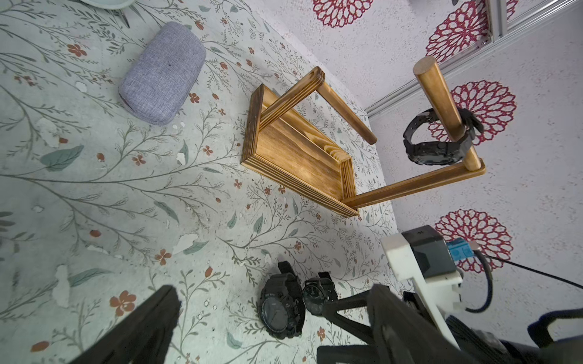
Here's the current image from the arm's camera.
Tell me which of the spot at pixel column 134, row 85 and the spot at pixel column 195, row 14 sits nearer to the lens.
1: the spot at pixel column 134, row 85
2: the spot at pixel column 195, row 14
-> 1
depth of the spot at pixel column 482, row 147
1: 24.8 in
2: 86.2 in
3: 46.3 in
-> 1
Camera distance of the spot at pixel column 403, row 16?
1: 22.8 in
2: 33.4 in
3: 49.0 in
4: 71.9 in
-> 1
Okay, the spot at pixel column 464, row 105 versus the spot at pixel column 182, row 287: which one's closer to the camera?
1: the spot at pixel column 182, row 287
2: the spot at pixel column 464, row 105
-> 1
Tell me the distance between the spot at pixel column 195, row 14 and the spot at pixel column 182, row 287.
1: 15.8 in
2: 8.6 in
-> 1
